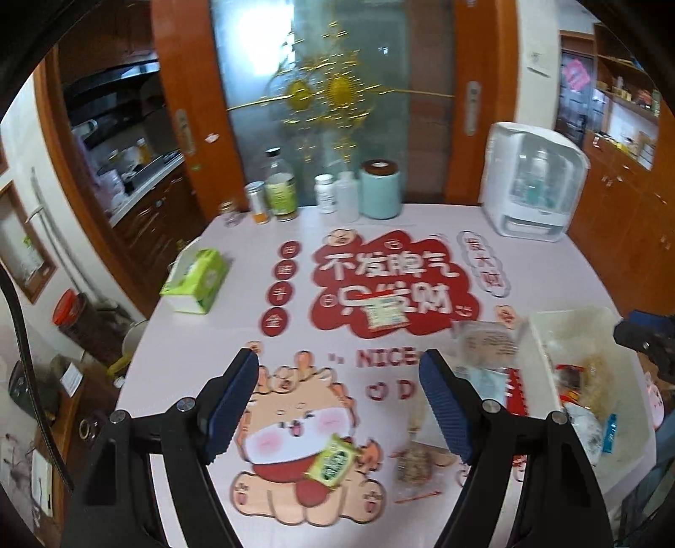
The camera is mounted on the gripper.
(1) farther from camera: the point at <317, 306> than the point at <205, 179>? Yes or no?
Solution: No
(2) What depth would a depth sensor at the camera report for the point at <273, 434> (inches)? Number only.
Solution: 12.5
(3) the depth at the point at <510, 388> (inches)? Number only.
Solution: 12.7
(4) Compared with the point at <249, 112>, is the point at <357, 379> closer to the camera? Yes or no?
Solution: Yes
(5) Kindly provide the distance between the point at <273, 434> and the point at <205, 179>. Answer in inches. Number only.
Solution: 28.7
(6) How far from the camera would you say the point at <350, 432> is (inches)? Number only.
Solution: 12.4
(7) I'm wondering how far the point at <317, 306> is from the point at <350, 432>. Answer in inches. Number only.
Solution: 9.2
